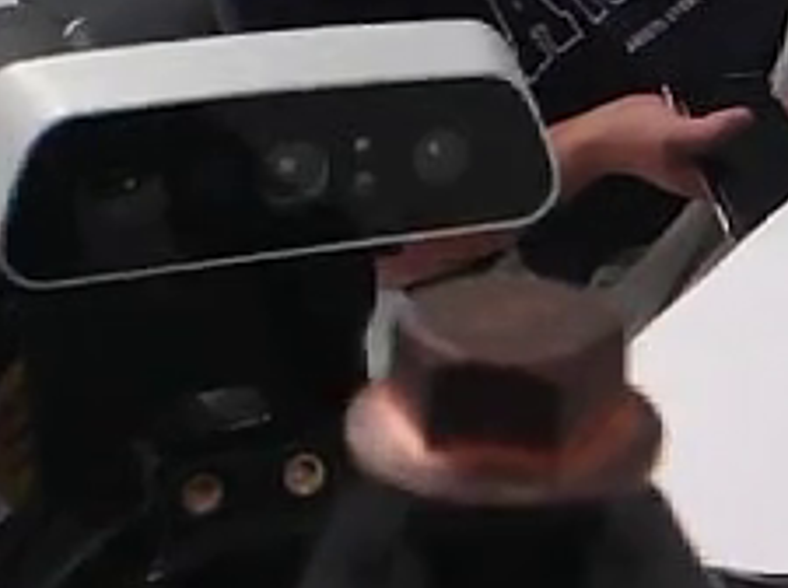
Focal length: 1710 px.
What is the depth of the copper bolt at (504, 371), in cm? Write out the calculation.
Actual span ≈ 1.5 cm
Opposite edges: (504, 274), (504, 505)
Span in the image = 505 − 274 = 231 px
Distance from the camera = focal length × actual span / span in the image = 1710 × 1.5 / 231 = 11.1 cm
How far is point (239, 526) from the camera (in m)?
0.199
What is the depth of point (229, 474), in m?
0.209
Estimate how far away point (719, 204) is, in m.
1.027
